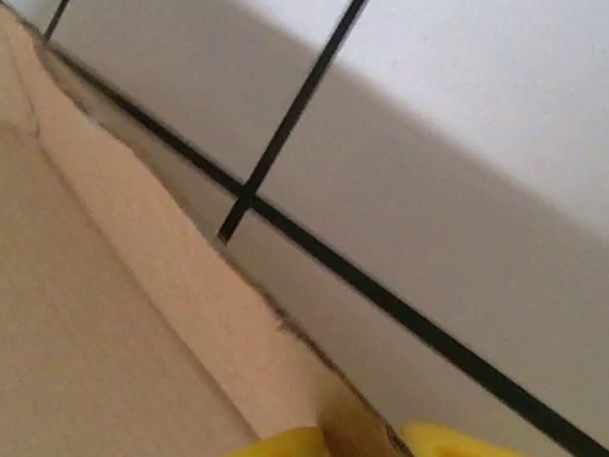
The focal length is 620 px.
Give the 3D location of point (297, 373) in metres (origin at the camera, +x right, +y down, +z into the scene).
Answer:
(-0.001, 0.024, 0.101)

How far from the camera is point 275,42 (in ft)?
0.46

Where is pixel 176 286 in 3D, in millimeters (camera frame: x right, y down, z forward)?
(-27, 12, 133)

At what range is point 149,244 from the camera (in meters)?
0.14

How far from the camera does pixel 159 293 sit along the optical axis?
0.14 m

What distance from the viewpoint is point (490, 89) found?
0.356 ft

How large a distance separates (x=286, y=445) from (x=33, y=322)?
0.357ft

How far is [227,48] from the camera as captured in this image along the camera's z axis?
0.15 meters

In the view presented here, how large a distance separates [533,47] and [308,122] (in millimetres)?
47

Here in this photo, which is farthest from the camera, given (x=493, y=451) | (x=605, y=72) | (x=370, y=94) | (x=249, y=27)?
(x=249, y=27)

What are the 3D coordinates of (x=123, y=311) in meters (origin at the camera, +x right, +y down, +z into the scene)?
(-0.042, 0.020, 0.148)

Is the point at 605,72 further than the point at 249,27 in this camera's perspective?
No

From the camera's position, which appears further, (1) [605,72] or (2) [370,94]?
(2) [370,94]

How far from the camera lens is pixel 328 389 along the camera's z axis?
94mm

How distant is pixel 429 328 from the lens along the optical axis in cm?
10.7

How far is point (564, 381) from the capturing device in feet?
0.30

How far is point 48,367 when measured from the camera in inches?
6.27

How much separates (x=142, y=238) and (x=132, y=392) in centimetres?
3.5

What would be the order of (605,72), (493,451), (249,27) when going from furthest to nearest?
(249,27) → (605,72) → (493,451)

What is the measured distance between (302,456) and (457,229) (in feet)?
0.16

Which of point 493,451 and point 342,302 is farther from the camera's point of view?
point 342,302

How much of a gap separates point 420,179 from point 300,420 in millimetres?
48
